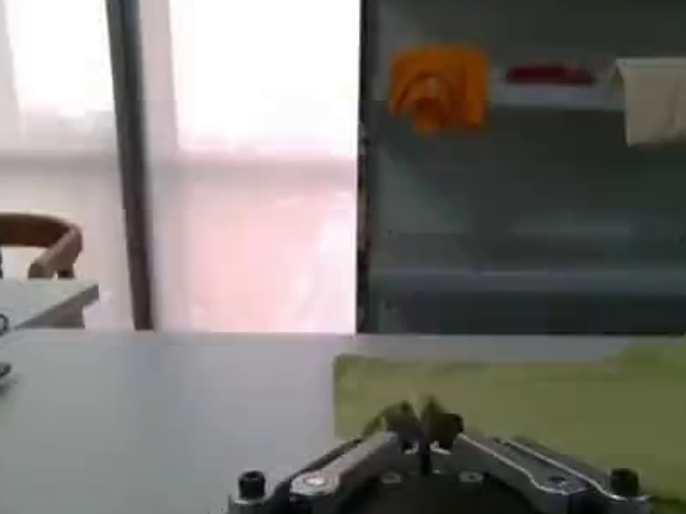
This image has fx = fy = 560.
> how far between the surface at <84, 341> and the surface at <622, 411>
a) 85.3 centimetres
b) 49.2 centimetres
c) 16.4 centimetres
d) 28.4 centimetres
b
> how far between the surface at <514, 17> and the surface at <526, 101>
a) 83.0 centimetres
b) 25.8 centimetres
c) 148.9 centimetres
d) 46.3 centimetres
d
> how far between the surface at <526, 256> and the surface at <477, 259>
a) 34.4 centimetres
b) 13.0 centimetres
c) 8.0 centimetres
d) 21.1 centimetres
b
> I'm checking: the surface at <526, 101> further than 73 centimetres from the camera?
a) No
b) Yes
b
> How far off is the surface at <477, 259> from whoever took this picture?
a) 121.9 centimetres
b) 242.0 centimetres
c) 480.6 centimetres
a
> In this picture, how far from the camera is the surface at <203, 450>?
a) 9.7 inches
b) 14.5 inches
b
